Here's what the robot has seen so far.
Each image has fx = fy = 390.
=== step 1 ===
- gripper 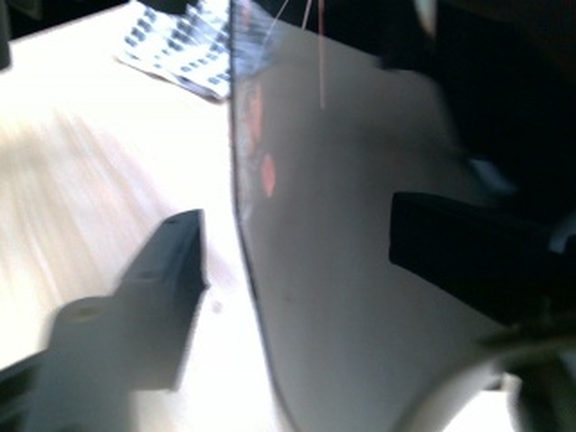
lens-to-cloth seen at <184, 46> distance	14.8in.
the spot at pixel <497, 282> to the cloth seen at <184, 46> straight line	14.7in.
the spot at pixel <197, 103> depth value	12.3in.
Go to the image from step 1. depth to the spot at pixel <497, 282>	3.1in.
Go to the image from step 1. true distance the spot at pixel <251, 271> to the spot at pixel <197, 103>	6.5in.
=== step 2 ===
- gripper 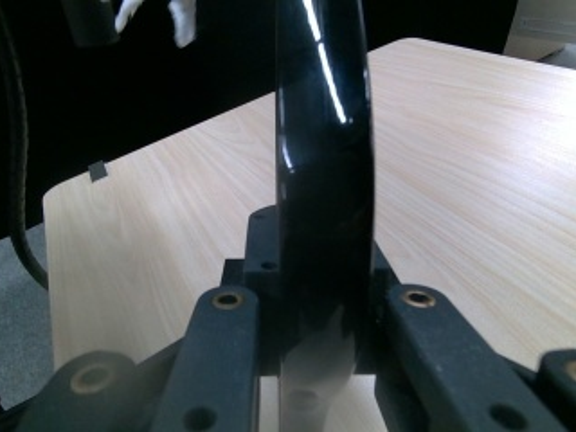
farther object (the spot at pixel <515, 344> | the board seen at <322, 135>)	The spot at pixel <515, 344>.
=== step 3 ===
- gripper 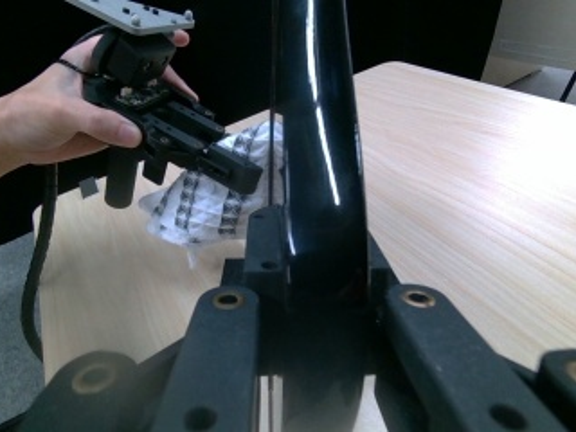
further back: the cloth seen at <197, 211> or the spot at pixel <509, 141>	The spot at pixel <509, 141>.
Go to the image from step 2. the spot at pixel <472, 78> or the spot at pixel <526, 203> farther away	The spot at pixel <472, 78>.
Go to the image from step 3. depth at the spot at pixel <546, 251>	12.1in.
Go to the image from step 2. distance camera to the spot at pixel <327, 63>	2.5in.
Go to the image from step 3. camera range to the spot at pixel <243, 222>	11.3in.
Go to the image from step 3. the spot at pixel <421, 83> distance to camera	23.0in.
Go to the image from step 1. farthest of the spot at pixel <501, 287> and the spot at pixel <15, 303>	The spot at pixel <15, 303>.
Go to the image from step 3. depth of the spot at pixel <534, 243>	12.4in.
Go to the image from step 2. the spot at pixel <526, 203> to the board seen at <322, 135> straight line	12.2in.
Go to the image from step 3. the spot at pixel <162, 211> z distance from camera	11.8in.
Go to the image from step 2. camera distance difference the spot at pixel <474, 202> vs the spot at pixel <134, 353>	2.3in.
